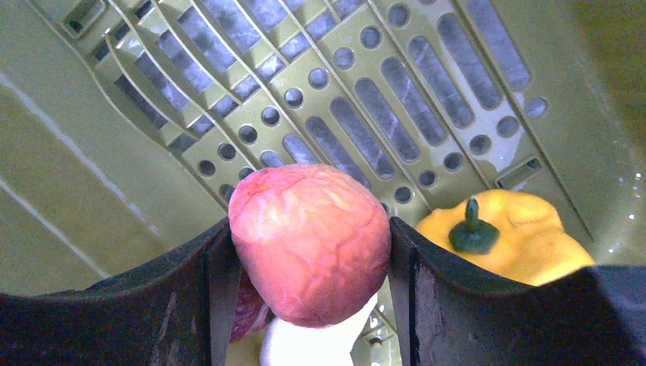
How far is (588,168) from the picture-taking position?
175 mm

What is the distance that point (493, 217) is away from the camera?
0.152 m

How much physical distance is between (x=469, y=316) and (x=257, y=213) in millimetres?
75

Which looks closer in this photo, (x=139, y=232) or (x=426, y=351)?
(x=426, y=351)

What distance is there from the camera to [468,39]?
0.522 feet

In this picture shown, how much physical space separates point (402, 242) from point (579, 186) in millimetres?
131

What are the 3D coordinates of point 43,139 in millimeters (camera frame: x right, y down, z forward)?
(-149, -22, 170)

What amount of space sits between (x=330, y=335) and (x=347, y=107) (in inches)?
5.15

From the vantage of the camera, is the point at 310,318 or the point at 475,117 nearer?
the point at 310,318

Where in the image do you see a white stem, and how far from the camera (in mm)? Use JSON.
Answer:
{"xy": [321, 344], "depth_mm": 194}

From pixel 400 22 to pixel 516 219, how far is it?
0.106 m

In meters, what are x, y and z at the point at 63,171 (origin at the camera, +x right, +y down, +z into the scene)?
(-0.139, -0.005, 0.171)

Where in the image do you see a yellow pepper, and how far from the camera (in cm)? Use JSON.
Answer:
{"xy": [518, 236], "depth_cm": 14.1}

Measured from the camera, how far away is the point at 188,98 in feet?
0.553

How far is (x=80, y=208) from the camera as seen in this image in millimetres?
169

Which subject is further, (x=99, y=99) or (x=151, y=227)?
(x=151, y=227)

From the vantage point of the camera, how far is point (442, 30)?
0.519ft

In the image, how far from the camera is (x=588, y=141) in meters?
0.171

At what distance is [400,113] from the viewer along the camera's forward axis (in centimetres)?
17.3
